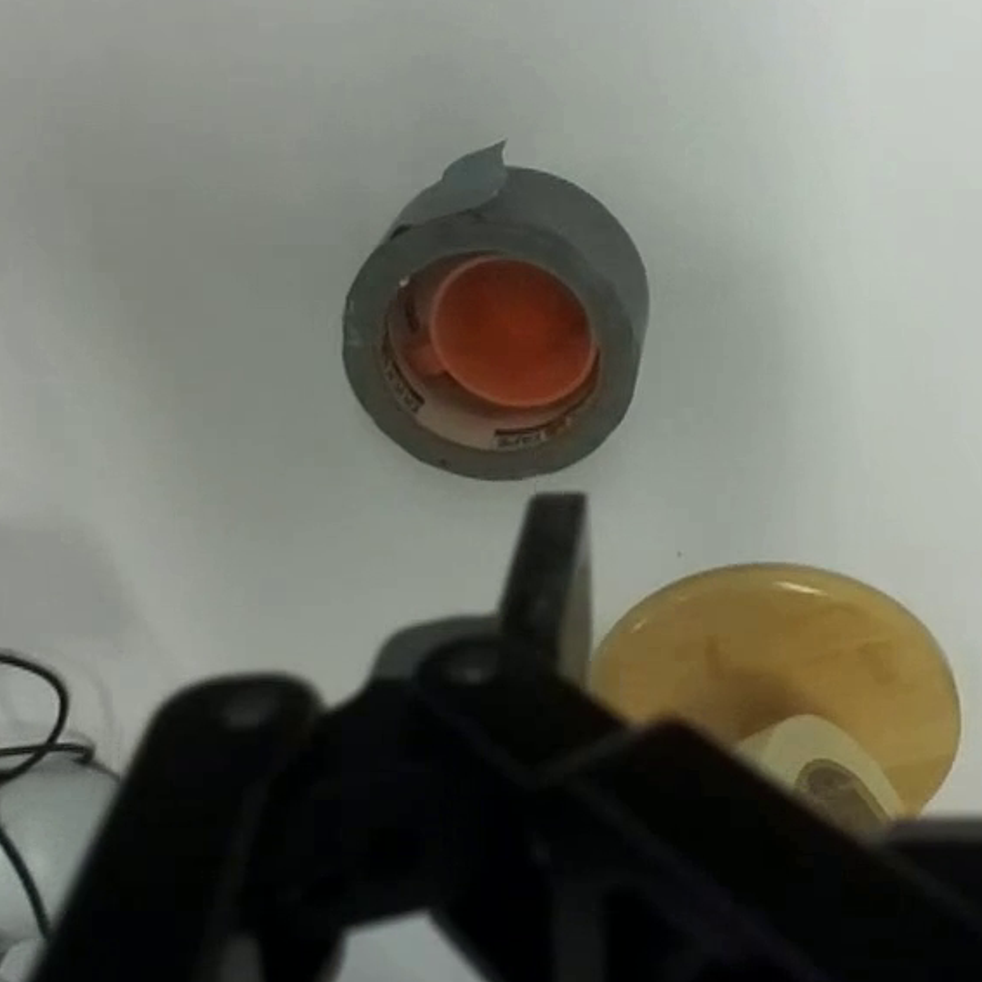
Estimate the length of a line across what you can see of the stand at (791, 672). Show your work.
Real span: about 15.4 cm
Edges: (643, 599), (957, 755)
Span in pixels = sqrt((957 - 643)^2 + (755 - 599)^2) = 351 px
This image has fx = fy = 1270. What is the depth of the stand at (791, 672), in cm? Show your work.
Distance from the camera = focal length * real span / span in pixels = 1270 * 15.4 / 351 = 55.7 cm
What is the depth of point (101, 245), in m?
0.483
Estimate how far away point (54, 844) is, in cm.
56.0
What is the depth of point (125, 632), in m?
0.569
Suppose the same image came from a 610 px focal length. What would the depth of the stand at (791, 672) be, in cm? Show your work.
Distance from the camera = focal length * real span / span in pixels = 610 * 15.4 / 351 = 26.8 cm
